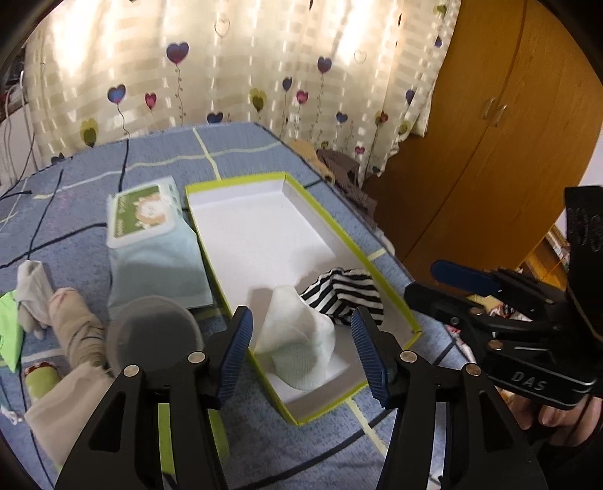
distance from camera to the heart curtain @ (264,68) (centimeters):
48.2
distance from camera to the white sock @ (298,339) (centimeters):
16.0
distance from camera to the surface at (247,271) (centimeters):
23.9
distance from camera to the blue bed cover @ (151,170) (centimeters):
32.1
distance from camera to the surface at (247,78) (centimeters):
49.8
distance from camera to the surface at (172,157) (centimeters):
36.1
